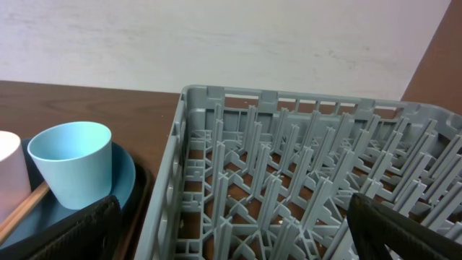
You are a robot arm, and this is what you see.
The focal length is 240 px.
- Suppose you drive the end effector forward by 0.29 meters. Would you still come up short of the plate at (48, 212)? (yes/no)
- No
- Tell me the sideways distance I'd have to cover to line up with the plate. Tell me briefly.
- Roughly 0.206 meters left for the plate.
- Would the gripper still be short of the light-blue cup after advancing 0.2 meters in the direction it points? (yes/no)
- No
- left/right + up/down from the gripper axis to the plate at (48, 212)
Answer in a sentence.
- Shift 0.206 meters left and 0.125 meters down.
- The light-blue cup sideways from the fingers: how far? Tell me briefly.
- Probably 0.192 meters left.
